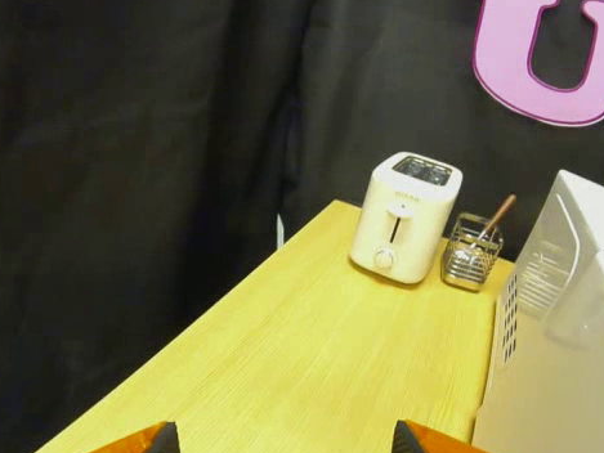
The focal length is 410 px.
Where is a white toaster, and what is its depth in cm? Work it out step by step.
Location: (406, 218)
Edges: (363, 202), (443, 231)
Size in pixels = √((443 − 363)² + (231 − 202)²) = 85 px
Actual size ≈ 12.4 cm
Depth = focal length × actual size ÷ size in pixels = 410 × 12.4 ÷ 85 = 59.8 cm
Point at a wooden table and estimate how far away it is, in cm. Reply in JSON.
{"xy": [290, 397], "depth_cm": 39.0}
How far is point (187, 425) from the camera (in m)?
0.34
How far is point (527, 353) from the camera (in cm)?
34.5
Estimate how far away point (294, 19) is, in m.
0.70
